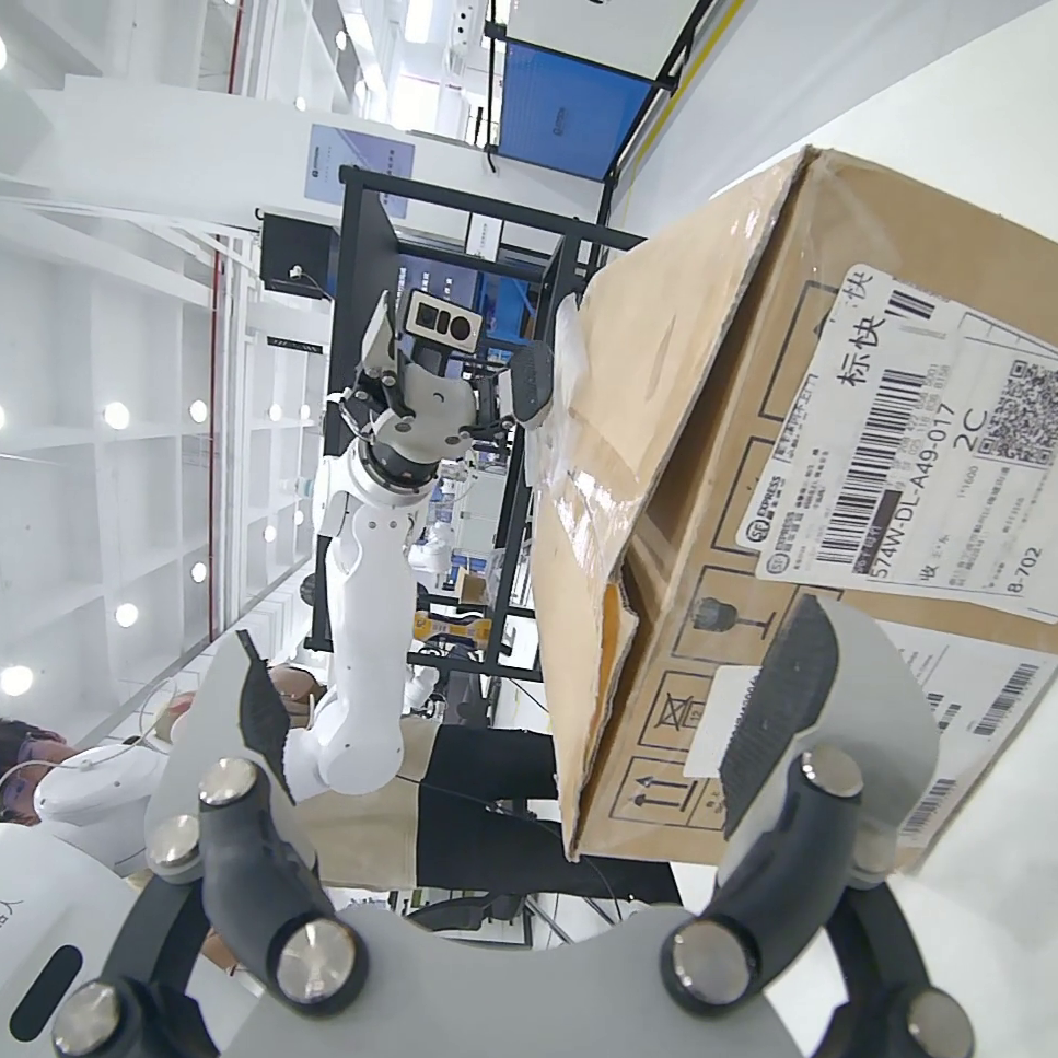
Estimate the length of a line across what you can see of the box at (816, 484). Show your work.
Real size ≈ 23.7 cm
Edges: (607, 854), (974, 206)
Size in the image = √((974 - 607)² + (854 - 206)²) = 745 px
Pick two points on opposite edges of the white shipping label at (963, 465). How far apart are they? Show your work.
Real size ≈ 8.1 cm
Edges: (909, 594), (1020, 331)
Size in the image = √((1020 - 909)² + (594 - 331)²) = 285 px
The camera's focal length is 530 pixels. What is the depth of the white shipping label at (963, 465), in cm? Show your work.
Distance from the camera = focal length · real size / size in the image = 530 · 8.1 / 285 = 15.1 cm
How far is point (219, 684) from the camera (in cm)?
9.4
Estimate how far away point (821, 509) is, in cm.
15.4
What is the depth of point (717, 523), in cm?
15.4
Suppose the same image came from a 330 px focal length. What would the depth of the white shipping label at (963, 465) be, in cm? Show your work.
Distance from the camera = focal length · real size / size in the image = 330 · 8.1 / 285 = 9.4 cm
